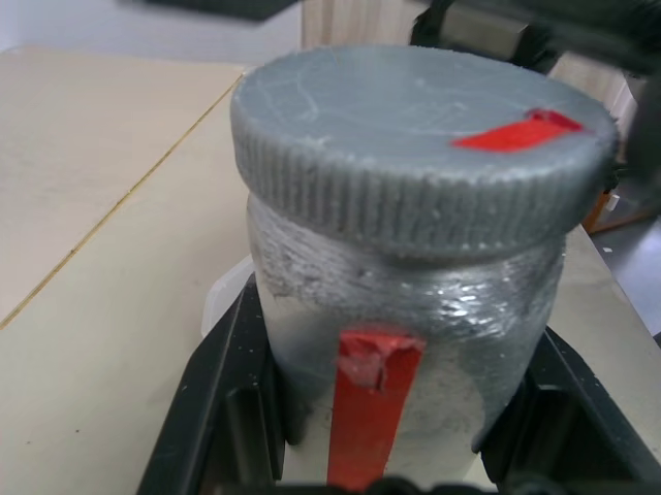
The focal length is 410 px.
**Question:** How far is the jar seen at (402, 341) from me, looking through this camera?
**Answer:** 2.1 in

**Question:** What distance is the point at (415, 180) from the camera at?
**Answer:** 1.8 in

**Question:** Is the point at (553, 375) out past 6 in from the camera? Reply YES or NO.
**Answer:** NO

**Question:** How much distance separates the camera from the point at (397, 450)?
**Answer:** 2.4 in

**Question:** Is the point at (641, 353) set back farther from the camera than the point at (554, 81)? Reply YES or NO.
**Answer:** YES

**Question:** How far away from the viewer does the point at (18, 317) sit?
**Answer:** 8.7 in

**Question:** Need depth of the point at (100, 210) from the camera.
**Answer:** 11.7 in

